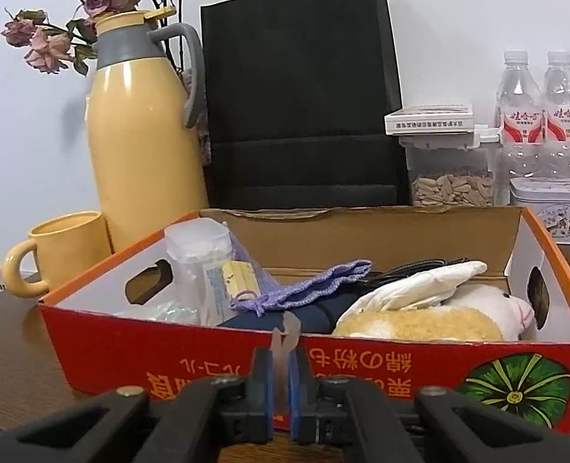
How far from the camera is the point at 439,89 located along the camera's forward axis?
0.575m

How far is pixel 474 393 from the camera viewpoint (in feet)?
0.586

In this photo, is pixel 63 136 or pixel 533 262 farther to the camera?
pixel 63 136

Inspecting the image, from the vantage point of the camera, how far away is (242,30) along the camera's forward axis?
0.554 meters

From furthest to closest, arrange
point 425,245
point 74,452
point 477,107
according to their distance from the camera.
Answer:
point 477,107
point 425,245
point 74,452

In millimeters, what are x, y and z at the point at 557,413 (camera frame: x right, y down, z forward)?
(128, 83, 168)

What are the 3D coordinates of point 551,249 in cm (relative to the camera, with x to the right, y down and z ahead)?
(17.4, 1.0, 25.5)

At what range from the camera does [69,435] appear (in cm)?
7.0

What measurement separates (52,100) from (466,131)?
0.840m

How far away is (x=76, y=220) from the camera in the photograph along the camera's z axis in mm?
531

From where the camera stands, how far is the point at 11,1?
0.835 m

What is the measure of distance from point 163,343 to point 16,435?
17.1cm

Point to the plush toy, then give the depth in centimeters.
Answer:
(435, 318), 22.3 centimeters

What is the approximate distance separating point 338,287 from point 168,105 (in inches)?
12.41

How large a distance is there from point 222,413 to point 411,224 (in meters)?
0.332

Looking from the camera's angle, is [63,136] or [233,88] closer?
[233,88]

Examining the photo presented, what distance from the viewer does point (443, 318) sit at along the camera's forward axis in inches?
8.68

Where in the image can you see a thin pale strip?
[287, 338]

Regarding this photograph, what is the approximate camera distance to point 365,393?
0.091 m
